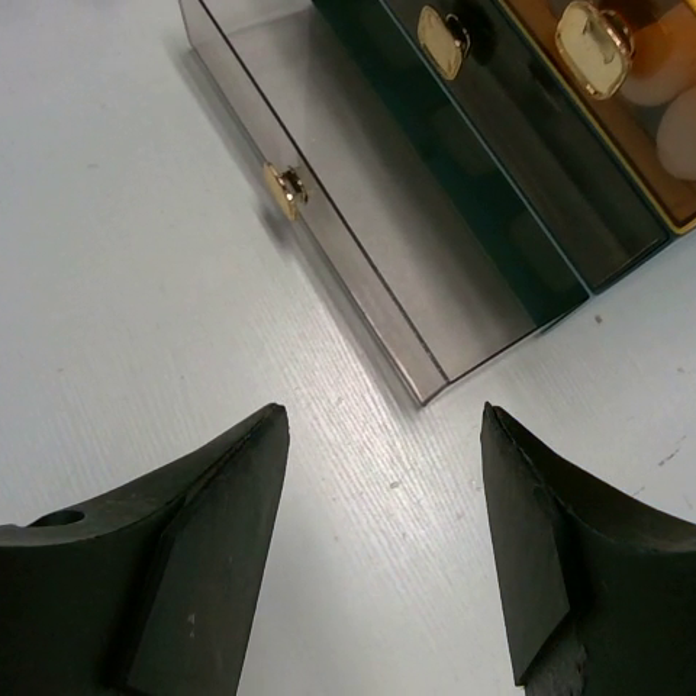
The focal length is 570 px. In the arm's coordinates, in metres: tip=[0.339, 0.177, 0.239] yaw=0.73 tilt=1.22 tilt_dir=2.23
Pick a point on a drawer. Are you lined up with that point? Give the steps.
Drawer: pixel (451, 271)
Where the gripper would land if it went straight down: (324, 493)
Offset right in the picture ≈ 0.082 m
Offset up in the picture ≈ 0.159 m
Picture right, in the arm's axes = (cos(yaw), sin(yaw)) = (cos(0.73), sin(0.73)) = (0.745, 0.667)
Picture up, in the arm's axes = (-sin(yaw), cos(yaw)) = (-0.667, 0.745)
Move = offset right · picture right + offset up · picture up = 0.082 · (0.745, 0.667) + 0.159 · (-0.667, 0.745) = (-0.045, 0.173) m
Goal = tip + move = (0.339, 0.177) + (-0.045, 0.173) = (0.294, 0.350) m
Length of the move = √((-0.045)² + 0.173²) = 0.179 m
Lined up (within 0.02 m)? 0.179 ≥ 0.02, so no
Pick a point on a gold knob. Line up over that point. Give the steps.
Gold knob: pixel (444, 36)
Where the gripper would land if it went straight down: (324, 493)
Offset right in the picture ≈ 0.042 m
Offset up in the picture ≈ 0.235 m
Picture right, in the arm's axes = (cos(yaw), sin(yaw)) = (cos(0.73), sin(0.73)) = (0.745, 0.667)
Picture up, in the arm's axes = (-sin(yaw), cos(yaw)) = (-0.667, 0.745)
Move = offset right · picture right + offset up · picture up = 0.042 · (0.745, 0.667) + 0.235 · (-0.667, 0.745) = (-0.125, 0.203) m
Goal = tip + move = (0.339, 0.177) + (-0.125, 0.203) = (0.214, 0.380) m
Length of the move = √((-0.125)² + 0.203²) = 0.238 m
Lined up to begin with (within 0.02 m)? 0.238 ≥ 0.02, so no
